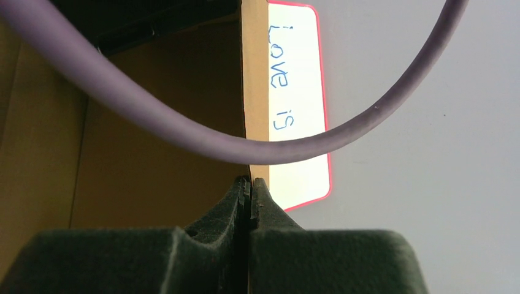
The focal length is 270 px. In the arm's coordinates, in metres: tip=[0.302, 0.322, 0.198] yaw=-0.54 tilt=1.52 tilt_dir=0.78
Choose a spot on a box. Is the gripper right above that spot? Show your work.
Box: at (92, 174)
Where the gripper would land: (6, 199)
Gap right in the picture ≈ 0.033 m
Gap up in the picture ≈ 0.027 m
Picture right, in the arm's axes = (cos(yaw), sin(yaw)) = (cos(-0.54), sin(-0.54)) = (0.858, -0.514)
Picture up, in the arm's axes = (-sin(yaw), cos(yaw)) = (0.514, 0.858)
Move = gap right × picture right + gap up × picture up = 0.033 × (0.858, -0.514) + 0.027 × (0.514, 0.858) = (0.042, 0.006) m
Goal = tip + move = (0.302, 0.322) + (0.042, 0.006) = (0.344, 0.328) m
Distance to move = √(0.042² + 0.006²) = 0.042 m
Lined up (within 0.02 m)? 0.042 ≥ 0.02, so no
